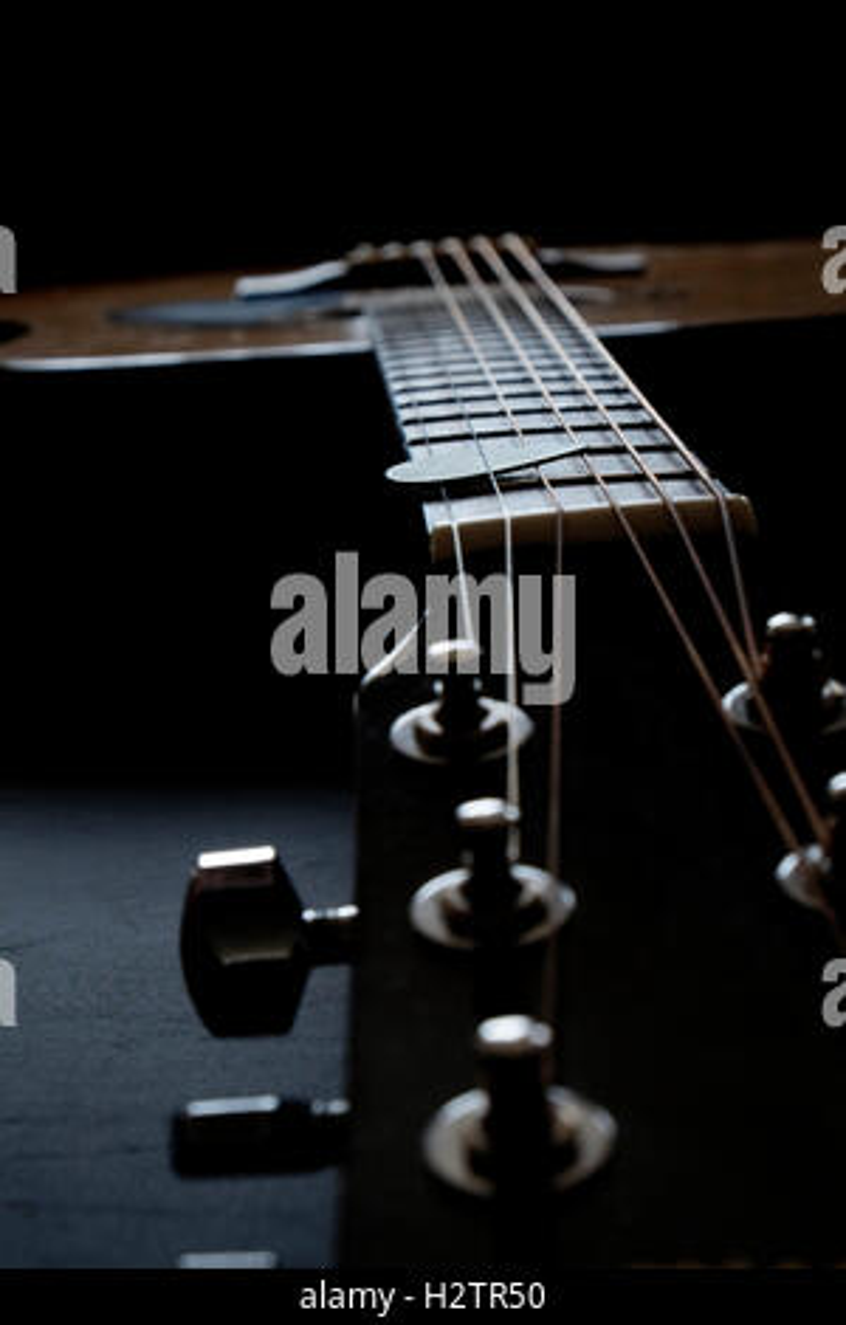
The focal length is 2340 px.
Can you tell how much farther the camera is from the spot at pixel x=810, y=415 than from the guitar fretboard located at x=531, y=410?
8.3 centimetres

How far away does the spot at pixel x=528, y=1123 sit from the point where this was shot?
19.3 centimetres

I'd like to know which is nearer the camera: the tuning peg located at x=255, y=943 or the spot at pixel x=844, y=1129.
the spot at pixel x=844, y=1129

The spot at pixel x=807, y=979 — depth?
21.2 centimetres

